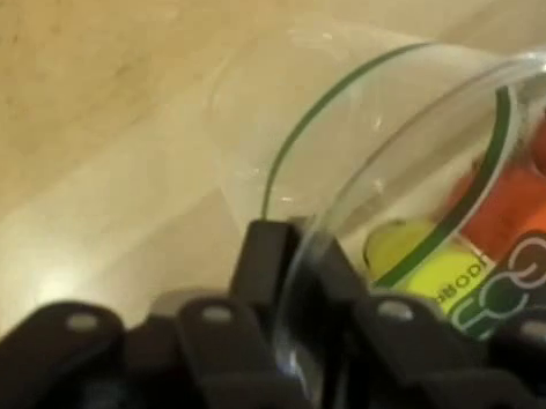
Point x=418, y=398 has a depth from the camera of 4.4 inches.
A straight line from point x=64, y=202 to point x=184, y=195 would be 1.9 inches long.
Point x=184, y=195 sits 13.5 inches from the camera.
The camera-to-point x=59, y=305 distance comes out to 4.8 inches.
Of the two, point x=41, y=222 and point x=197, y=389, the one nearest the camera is point x=197, y=389.
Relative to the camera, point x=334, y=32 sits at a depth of 13.2 inches.
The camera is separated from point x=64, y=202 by 12.8 inches.
